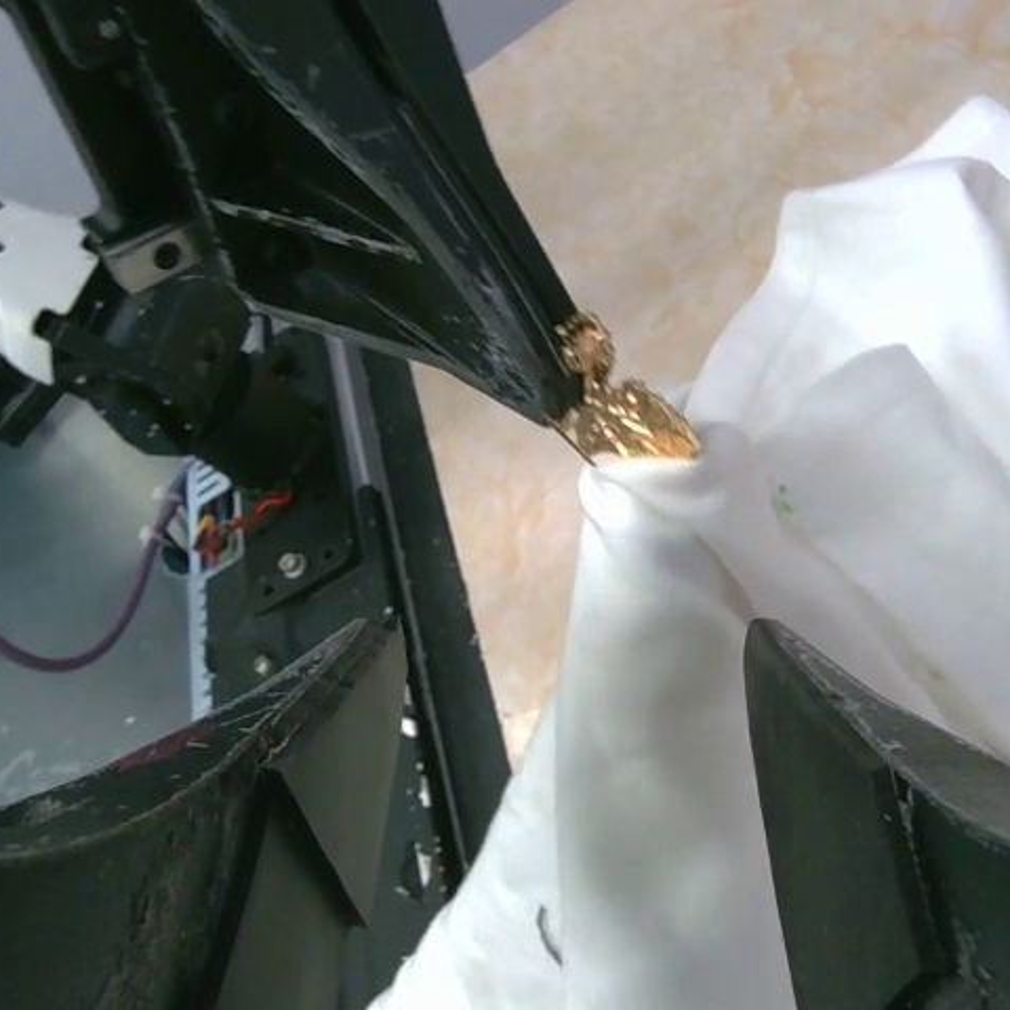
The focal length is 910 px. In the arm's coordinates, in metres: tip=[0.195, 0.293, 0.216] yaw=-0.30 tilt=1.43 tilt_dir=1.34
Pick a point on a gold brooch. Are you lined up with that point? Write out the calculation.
Gold brooch: pixel (628, 421)
Where the gripper would land, going straight down: (834, 854)
Gap right in the picture: about 0.017 m, after correcting for the viewing angle (in raw pixels, the point is left of the landing spot)
Gap up in the picture: about 0.029 m
Picture right, in the arm's axes = (cos(yaw), sin(yaw)) = (cos(-0.30), sin(-0.30)) = (0.955, -0.296)
Picture up, in the arm's axes = (-sin(yaw), cos(yaw)) = (0.296, 0.955)
Move = gap right * picture right + gap up * picture up = 0.017 * (0.955, -0.296) + 0.029 * (0.296, 0.955) = (0.025, 0.023) m
New position = tip + move = (0.195, 0.293) + (0.025, 0.023) = (0.220, 0.316) m
Distance to move = sqrt(0.025^2 + 0.023^2) = 0.034 m
Lined up (within 0.02 m)? 0.034 >= 0.02, so no
